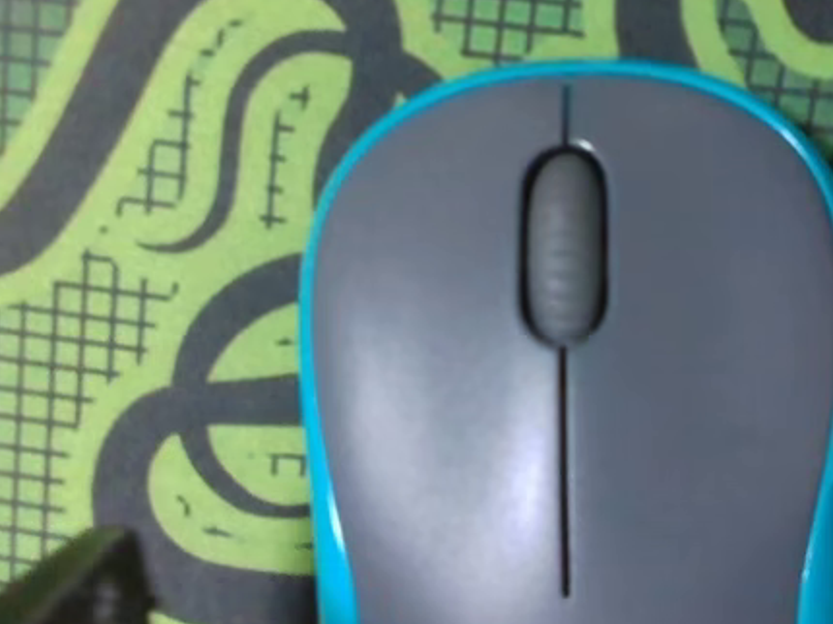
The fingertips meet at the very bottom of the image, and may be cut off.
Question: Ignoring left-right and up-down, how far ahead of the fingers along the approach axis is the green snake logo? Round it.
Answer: 0.05 m.

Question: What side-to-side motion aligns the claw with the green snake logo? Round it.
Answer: Left by 0.03 m.

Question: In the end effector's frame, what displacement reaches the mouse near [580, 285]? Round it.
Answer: Right by 0.00 m, up by 0.03 m, forward by 0.01 m.

